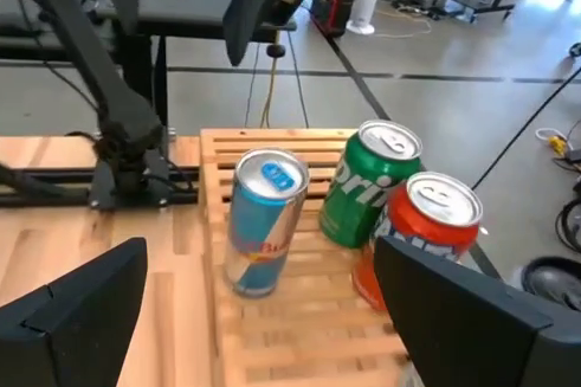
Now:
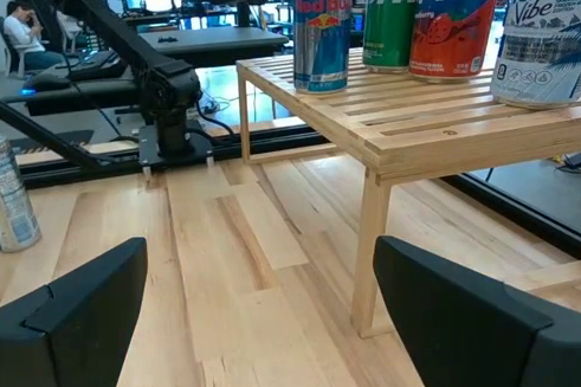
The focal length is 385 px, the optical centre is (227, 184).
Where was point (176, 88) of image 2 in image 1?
[132, 142]
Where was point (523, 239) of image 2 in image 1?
out of view
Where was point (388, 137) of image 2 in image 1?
out of view
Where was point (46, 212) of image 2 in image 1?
out of view
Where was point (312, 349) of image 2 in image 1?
out of view
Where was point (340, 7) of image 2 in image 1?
[276, 249]
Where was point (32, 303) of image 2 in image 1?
on the gripper
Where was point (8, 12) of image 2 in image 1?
out of view
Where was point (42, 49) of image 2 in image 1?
out of view
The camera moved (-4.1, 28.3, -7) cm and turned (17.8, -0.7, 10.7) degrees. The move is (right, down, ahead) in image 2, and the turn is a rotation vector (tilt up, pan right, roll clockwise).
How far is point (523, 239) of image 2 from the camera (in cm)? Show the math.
Match in image 1: out of view, so can't triangulate
Depth ≈ 41.0 cm
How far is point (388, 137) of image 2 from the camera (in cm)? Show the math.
Match in image 1: out of view, so can't triangulate
Depth ≈ 25.6 cm
